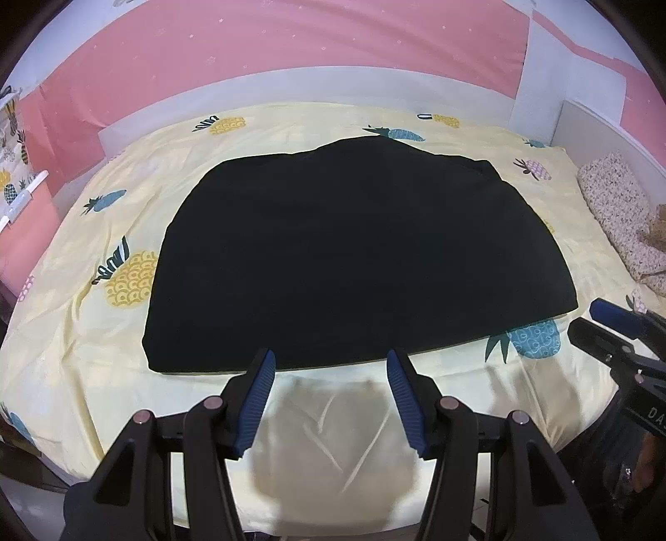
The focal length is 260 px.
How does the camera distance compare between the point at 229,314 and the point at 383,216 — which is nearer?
the point at 229,314

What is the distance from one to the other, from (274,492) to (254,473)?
0.077ft

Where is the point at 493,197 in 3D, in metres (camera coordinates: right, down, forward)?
(0.245, -0.132, 0.308)

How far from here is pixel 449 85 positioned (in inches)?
25.37

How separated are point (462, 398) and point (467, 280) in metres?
0.12

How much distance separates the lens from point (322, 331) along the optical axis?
8.76 inches

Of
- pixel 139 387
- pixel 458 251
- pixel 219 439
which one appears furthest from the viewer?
pixel 458 251

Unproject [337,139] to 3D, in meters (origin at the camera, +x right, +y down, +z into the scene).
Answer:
(0.021, -0.369, 0.570)

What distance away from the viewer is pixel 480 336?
0.22 meters

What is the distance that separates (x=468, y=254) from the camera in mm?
266

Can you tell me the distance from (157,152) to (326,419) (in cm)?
81.8

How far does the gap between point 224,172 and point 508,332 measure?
1.474 ft

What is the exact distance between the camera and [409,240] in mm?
271

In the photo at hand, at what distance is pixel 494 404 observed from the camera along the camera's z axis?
20.0cm

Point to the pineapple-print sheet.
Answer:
[75,333]

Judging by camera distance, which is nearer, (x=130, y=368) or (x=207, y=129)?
(x=130, y=368)

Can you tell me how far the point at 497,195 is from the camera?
31.2 centimetres

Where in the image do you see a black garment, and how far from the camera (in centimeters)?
(358, 258), 25.9 centimeters

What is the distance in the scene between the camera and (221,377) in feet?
0.71
